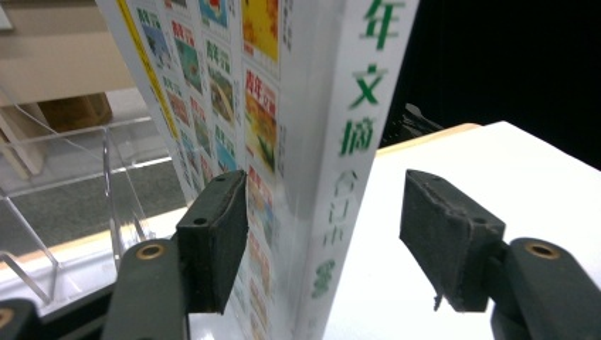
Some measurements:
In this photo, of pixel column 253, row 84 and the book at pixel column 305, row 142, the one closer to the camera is the book at pixel column 305, row 142.
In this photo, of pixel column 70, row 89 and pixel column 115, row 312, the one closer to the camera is pixel column 115, row 312.
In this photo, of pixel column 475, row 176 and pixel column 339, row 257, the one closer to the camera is pixel column 339, row 257.
